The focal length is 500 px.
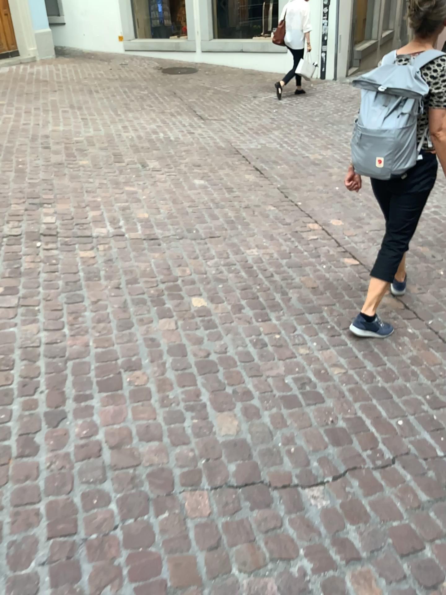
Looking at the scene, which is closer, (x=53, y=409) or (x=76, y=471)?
(x=76, y=471)

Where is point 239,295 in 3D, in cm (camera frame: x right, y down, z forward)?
(10, 2, 281)

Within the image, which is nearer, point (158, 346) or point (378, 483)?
point (378, 483)

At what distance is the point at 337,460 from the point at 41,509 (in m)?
1.04

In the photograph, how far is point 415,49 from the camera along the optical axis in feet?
7.31

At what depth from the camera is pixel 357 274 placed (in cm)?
315

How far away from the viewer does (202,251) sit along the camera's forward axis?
3.24m

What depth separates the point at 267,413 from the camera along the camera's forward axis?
2033 millimetres

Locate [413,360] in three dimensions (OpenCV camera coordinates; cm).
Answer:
(93, 34, 241)

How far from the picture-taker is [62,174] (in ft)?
14.0

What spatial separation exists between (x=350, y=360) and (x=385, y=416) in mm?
368

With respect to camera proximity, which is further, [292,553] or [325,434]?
[325,434]

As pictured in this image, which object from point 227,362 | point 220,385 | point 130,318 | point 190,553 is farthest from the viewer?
point 130,318

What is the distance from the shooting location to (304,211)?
3967 mm

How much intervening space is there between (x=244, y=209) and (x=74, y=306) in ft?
5.86

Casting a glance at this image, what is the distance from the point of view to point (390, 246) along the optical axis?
8.05 feet

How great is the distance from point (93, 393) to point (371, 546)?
118 cm

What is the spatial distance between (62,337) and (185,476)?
0.98m

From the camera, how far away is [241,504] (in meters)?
1.65

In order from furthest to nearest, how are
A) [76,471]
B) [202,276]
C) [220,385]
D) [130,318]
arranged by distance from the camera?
[202,276] > [130,318] > [220,385] > [76,471]

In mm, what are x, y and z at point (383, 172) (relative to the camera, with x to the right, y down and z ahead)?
(733, -541, 2258)

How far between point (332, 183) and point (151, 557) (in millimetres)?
3801

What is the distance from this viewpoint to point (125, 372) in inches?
85.7
